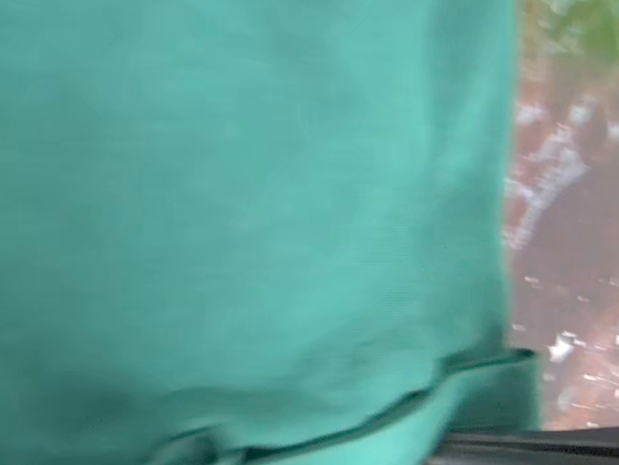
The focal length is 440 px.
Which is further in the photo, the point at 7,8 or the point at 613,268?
the point at 613,268

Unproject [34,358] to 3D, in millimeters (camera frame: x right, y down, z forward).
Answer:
(-53, 23, 74)

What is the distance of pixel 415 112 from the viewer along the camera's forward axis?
13.8 cm

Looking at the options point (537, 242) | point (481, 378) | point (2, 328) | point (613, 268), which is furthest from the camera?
point (613, 268)

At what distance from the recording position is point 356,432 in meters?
0.126

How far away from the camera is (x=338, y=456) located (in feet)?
0.393

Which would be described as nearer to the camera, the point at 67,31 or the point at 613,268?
the point at 67,31

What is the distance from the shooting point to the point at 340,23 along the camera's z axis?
0.118 m

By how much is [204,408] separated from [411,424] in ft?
0.230

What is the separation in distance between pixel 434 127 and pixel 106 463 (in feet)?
0.406

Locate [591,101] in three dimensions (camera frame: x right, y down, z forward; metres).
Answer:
(0.111, -0.049, 0.230)

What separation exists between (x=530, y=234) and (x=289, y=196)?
0.129m

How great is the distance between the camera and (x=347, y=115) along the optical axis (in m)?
0.120

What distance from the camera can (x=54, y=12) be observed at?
7.7 cm

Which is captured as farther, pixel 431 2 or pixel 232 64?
pixel 431 2

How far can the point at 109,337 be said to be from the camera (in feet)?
0.274

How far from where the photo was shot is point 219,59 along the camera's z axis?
9.8cm

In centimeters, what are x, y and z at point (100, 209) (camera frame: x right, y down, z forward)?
(-4.2, -0.5, 8.3)

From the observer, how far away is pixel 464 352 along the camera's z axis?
0.164 metres

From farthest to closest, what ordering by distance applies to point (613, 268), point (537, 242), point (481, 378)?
point (613, 268) → point (537, 242) → point (481, 378)

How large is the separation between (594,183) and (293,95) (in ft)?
0.569

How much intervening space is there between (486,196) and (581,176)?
0.074 meters

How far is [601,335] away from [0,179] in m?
0.258
